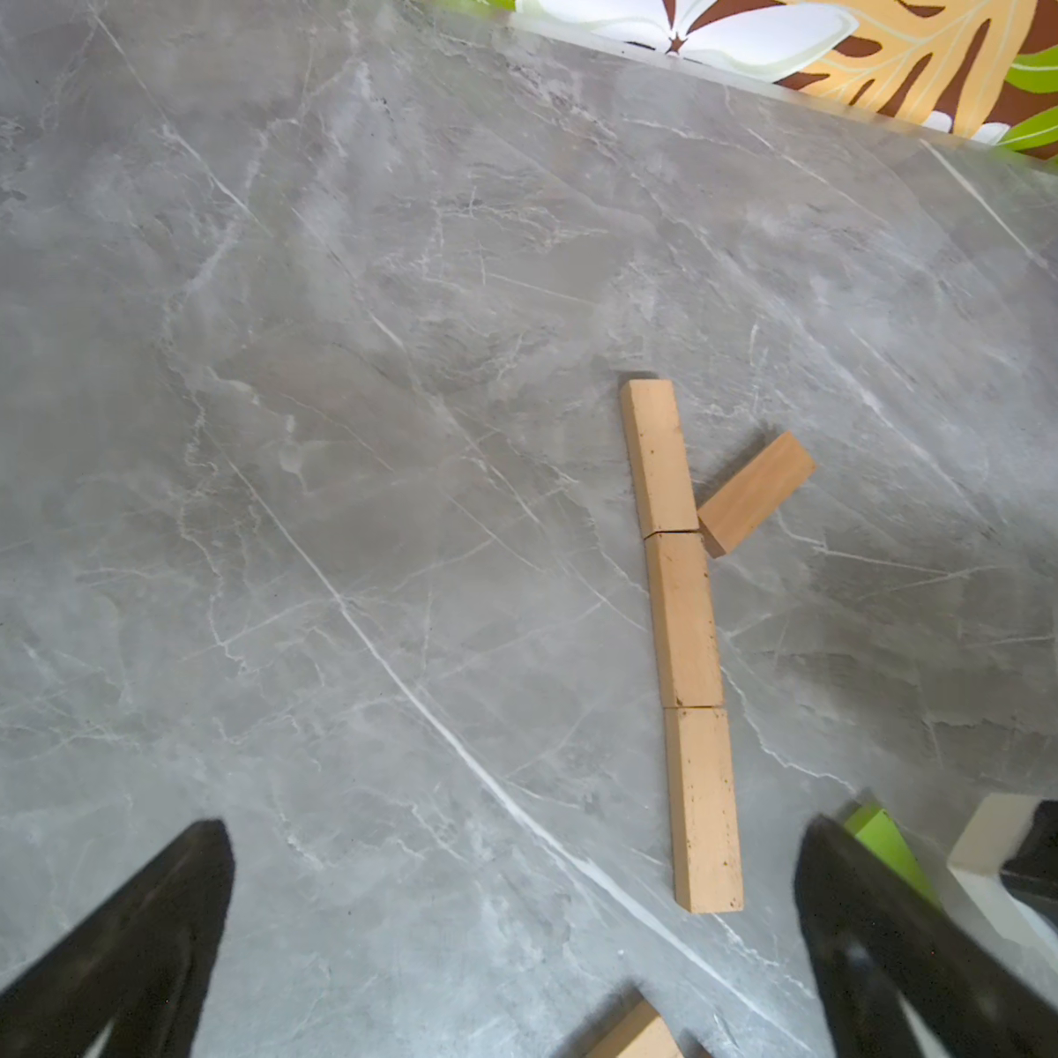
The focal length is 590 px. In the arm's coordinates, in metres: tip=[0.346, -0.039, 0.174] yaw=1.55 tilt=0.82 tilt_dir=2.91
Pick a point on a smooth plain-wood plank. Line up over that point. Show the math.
Smooth plain-wood plank: at (681, 585)
Where the gripper would land: (423, 785)
Error right in the image ≈ 0.114 m
Error up in the image ≈ 0.080 m
Image right, in the arm's axes = (cos(yaw), sin(yaw)) = (cos(1.55), sin(1.55)) = (0.021, 1.000)
Image up, in the arm's axes = (-sin(yaw), cos(yaw)) = (-1.000, 0.021)
Move = error right × image right + error up × image up = 0.114 × (0.021, 1.000) + 0.080 × (-1.000, 0.021) = (-0.078, 0.116) m
Goal = tip + move = (0.346, -0.039) + (-0.078, 0.116) = (0.268, 0.077) m
Length of the move = √((-0.078)² + 0.116²) = 0.140 m
Lined up before the move (within 0.02 m)? 0.140 ≥ 0.02, so no
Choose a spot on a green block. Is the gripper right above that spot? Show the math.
Green block: at (880, 828)
Where the gripper would land: (423, 785)
Error right in the image ≈ 0.212 m
Error up in the image ≈ -0.021 m
Image right, in the arm's axes = (cos(yaw), sin(yaw)) = (cos(1.55), sin(1.55)) = (0.021, 1.000)
Image up, in the arm's axes = (-sin(yaw), cos(yaw)) = (-1.000, 0.021)
Move = error right × image right + error up × image up = 0.212 × (0.021, 1.000) + (-0.021) × (-1.000, 0.021) = (0.025, 0.212) m
Goal = tip + move = (0.346, -0.039) + (0.025, 0.212) = (0.371, 0.173) m
Length of the move = √(0.025² + 0.212²) = 0.213 m
Lined up (within 0.02 m)? 0.213 ≥ 0.02, so no
